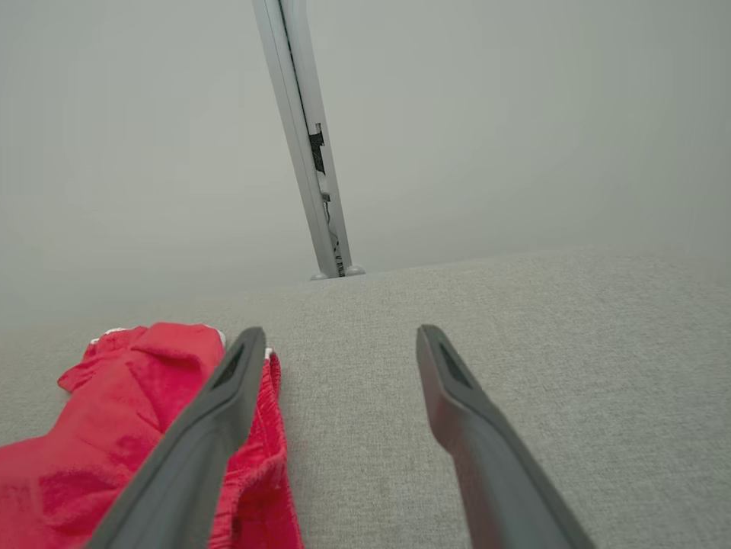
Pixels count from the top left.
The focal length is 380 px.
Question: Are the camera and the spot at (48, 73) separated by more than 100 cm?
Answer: no

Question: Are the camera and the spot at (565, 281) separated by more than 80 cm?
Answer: no

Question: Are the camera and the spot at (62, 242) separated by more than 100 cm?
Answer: no

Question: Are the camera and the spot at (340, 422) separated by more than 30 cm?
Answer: no

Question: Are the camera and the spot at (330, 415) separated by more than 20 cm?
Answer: yes

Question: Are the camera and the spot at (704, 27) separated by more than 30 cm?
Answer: yes

